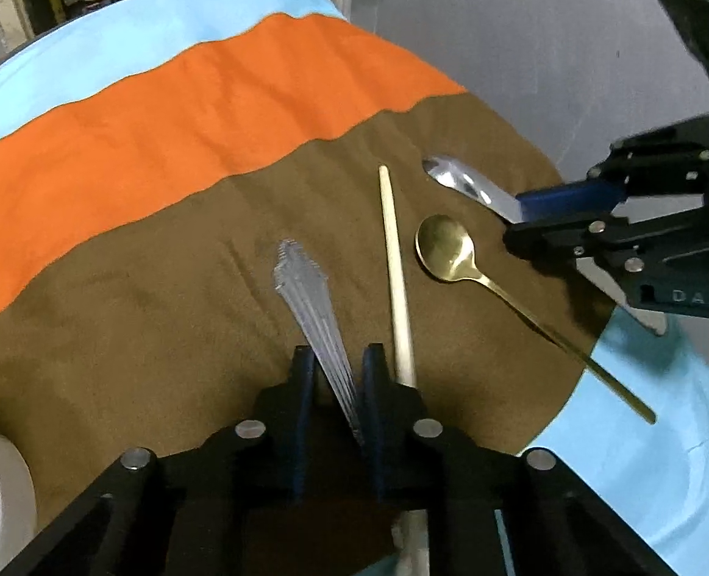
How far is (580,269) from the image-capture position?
0.141 metres

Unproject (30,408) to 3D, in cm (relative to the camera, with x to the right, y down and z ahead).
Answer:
(-12.8, 5.2, 10.2)

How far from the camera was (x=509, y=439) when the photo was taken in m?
0.119

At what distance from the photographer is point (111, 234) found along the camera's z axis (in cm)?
14.1

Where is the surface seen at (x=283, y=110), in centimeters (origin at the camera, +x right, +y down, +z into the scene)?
(-3.9, -9.9, 19.0)

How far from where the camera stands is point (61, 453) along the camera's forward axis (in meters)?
0.096

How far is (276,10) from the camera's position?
0.253 meters

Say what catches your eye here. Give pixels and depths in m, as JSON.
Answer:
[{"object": "striped tablecloth", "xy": [149, 144], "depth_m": 0.172}, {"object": "gold spoon", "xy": [445, 247], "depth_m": 0.146}, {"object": "silver fork", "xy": [310, 296], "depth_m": 0.136}, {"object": "pale wooden chopstick", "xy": [397, 278], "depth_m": 0.142}]

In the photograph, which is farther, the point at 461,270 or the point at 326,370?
the point at 461,270

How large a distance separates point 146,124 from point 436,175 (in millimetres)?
168

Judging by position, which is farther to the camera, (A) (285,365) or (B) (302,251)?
(B) (302,251)

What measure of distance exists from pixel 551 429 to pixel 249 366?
11.4 cm

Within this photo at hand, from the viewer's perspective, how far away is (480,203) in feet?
0.547

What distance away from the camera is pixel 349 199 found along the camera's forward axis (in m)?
0.160

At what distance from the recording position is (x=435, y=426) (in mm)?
82

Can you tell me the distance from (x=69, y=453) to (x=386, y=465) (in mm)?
114

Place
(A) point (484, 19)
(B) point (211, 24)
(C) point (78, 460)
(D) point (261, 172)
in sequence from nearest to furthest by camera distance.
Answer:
(C) point (78, 460) < (D) point (261, 172) < (B) point (211, 24) < (A) point (484, 19)

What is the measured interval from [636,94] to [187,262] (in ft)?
2.278
